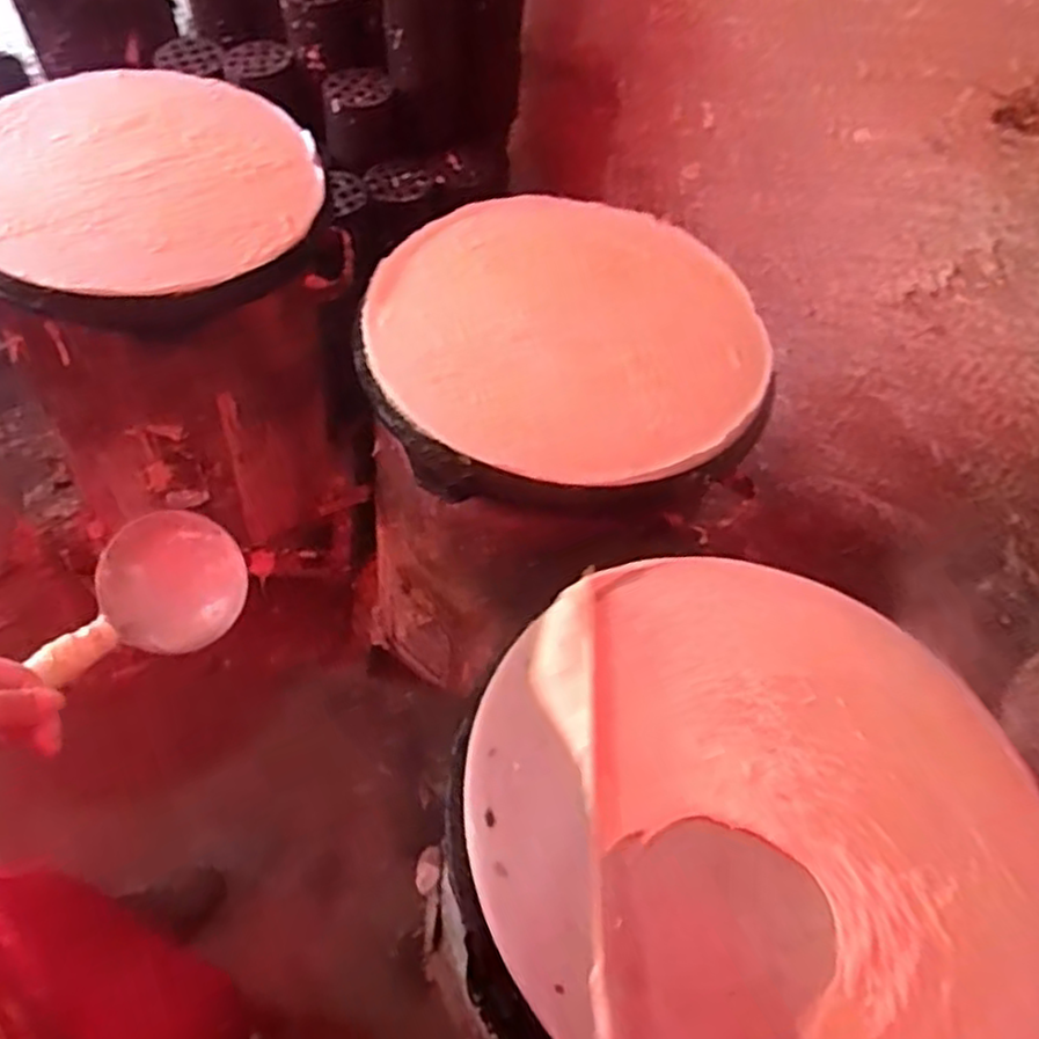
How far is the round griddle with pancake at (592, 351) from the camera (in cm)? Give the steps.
Edges: (362, 351), (773, 351)
Actual size ≈ 39.0 cm
Size in the image = 773 − 362 = 411 px
Focal length ≈ 810 px
Distance = focal length × actual size / size in the image = 810 × 39.0 / 411 = 76.9 cm
